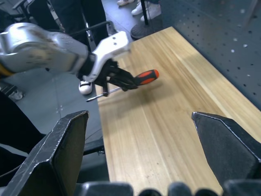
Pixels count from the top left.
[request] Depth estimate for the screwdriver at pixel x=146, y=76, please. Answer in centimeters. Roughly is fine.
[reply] 37 cm.
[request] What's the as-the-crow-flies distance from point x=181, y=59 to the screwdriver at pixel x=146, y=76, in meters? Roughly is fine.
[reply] 0.12 m.
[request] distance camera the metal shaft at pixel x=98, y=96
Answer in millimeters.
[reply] 396 mm.
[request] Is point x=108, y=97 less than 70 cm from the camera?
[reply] Yes.
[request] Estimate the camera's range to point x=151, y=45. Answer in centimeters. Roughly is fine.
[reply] 50 cm.
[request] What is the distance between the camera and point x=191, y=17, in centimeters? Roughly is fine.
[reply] 41 cm.
